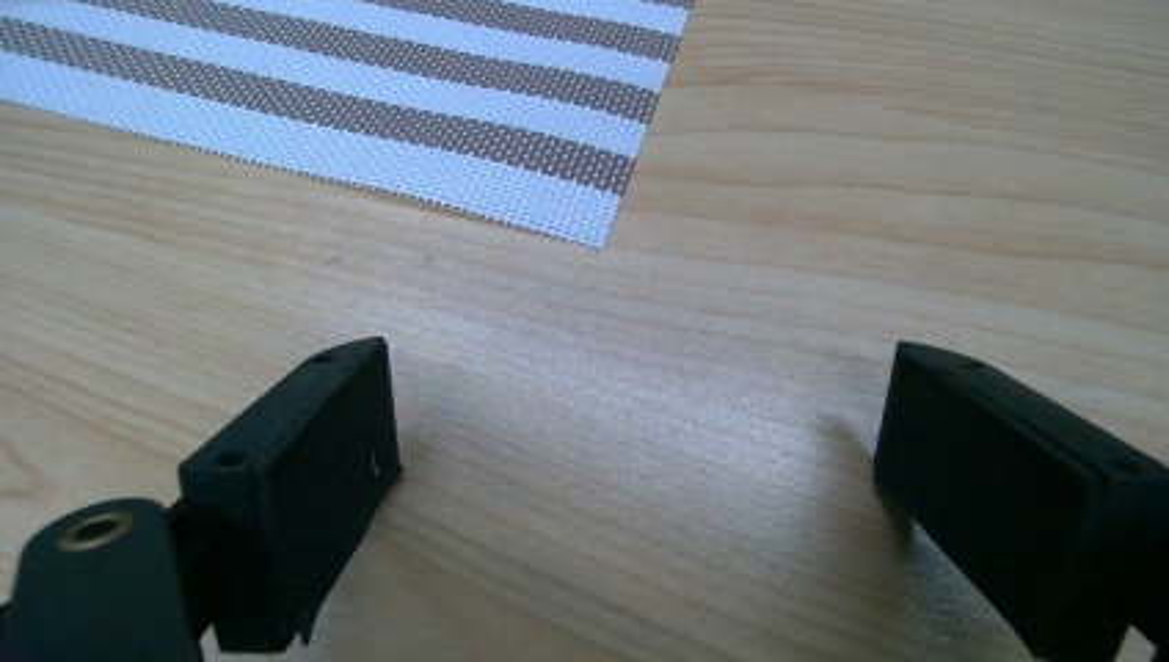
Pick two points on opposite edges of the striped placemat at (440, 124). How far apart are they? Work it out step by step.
True span ~ 13.0 cm
Edge pixels: (95, 124), (646, 124)
Span in pixels = 646 - 95 = 551 px
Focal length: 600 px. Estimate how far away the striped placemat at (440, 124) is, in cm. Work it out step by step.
Distance from the camera = focal length * true span / span in pixels = 600 * 13.0 / 551 = 14.2 cm
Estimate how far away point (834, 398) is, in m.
0.108
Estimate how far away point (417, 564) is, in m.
0.095
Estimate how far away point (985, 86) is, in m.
0.147
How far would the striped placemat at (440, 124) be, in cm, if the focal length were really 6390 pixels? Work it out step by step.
Distance from the camera = focal length * true span / span in pixels = 6390 * 13.0 / 551 = 150.8 cm
